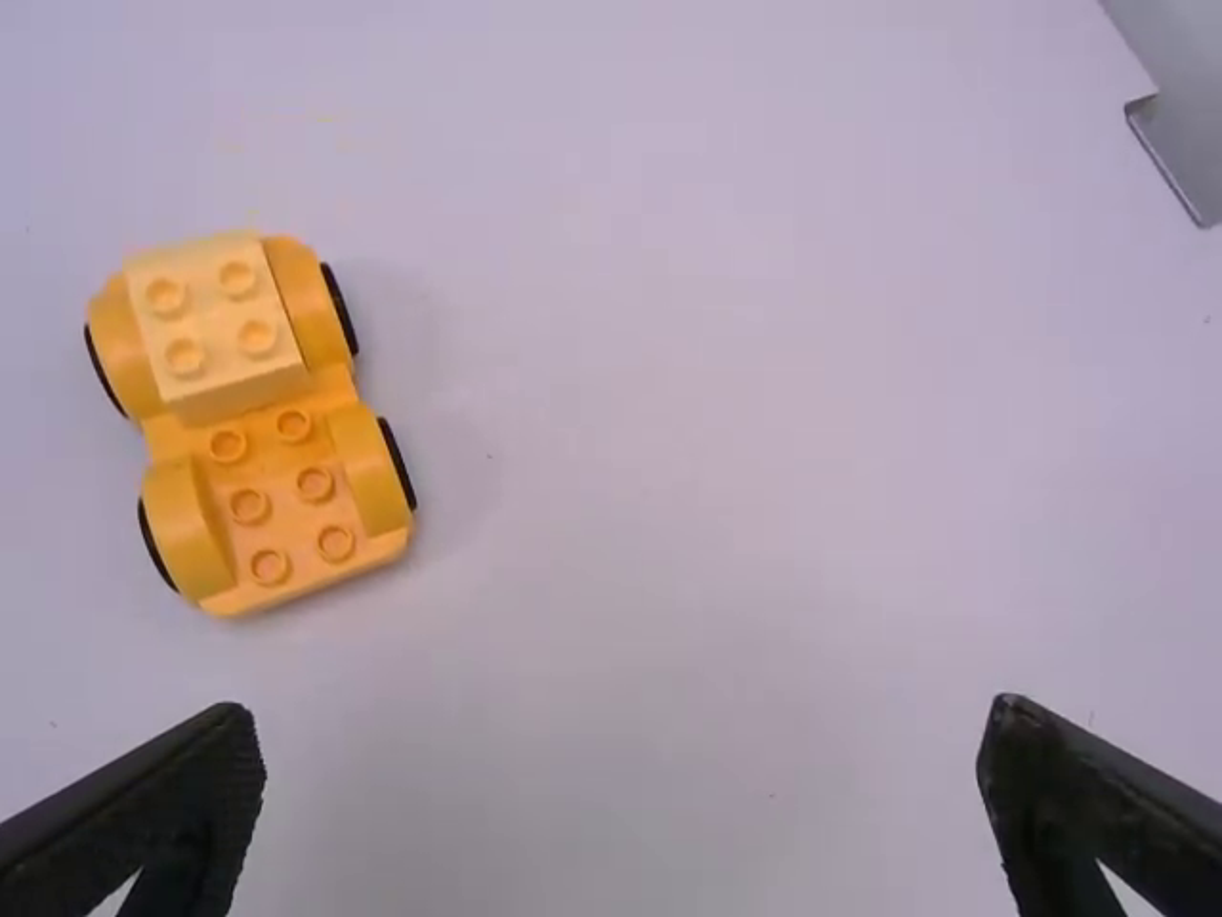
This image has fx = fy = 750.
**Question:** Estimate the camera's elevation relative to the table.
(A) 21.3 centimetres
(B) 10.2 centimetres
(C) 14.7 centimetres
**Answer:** A

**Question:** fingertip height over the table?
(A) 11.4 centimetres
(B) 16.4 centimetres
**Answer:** A

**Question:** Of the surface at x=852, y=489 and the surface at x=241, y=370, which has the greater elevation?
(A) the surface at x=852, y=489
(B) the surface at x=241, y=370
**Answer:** B

